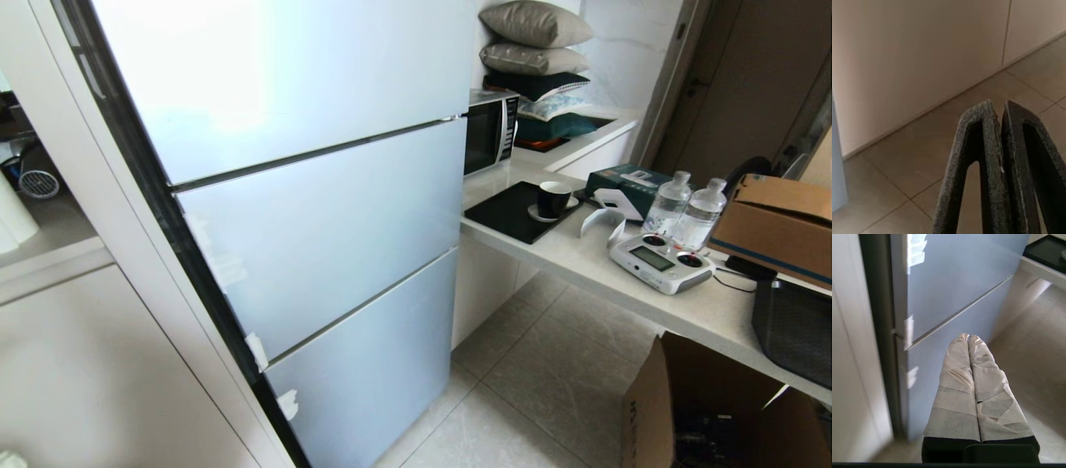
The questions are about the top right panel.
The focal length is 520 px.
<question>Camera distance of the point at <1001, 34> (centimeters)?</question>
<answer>163.7 centimeters</answer>
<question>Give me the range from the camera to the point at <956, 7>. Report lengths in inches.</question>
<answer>55.6 inches</answer>
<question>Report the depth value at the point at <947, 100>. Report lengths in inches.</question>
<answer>64.5 inches</answer>
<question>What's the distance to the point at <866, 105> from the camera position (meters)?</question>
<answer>1.364 meters</answer>
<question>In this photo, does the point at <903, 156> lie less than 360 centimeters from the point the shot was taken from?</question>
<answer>yes</answer>
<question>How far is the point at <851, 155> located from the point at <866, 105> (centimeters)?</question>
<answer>20.6 centimeters</answer>
